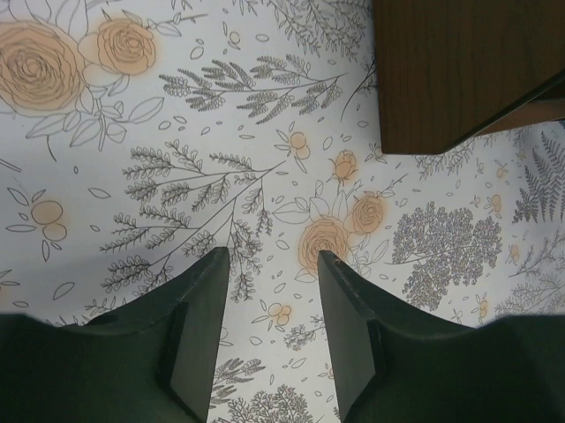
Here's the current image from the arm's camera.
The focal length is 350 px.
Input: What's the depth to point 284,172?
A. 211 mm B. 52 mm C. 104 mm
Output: A
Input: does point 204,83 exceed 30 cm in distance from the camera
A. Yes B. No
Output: B
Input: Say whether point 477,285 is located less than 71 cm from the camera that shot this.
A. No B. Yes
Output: B
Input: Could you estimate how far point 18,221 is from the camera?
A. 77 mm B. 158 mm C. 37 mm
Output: B
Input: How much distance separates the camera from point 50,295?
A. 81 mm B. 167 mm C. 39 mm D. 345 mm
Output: B
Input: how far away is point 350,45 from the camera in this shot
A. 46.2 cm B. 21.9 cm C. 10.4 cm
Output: B
